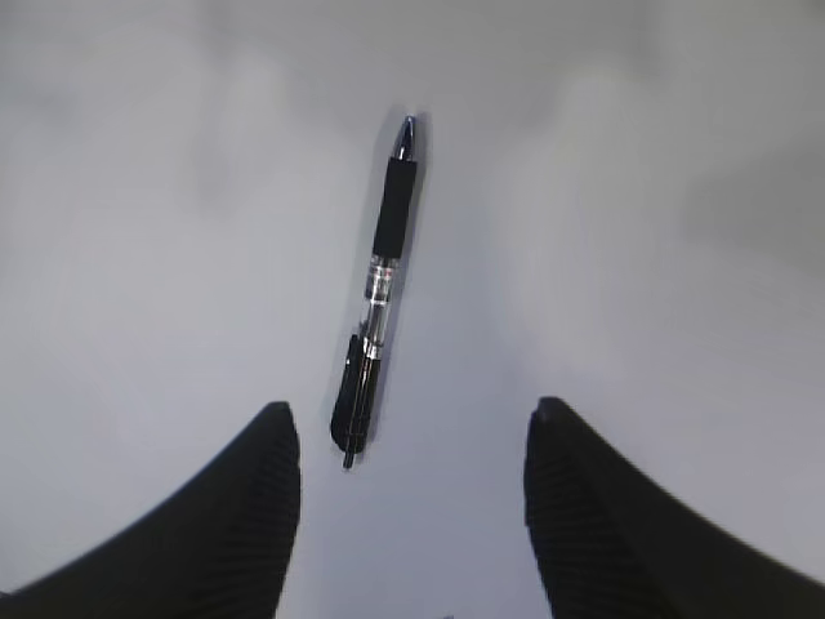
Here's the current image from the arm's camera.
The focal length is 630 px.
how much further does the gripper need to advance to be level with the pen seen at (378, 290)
125 millimetres.
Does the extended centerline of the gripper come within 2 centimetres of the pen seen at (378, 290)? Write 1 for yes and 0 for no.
0
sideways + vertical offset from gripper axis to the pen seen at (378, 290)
10 millimetres left, 31 millimetres down.
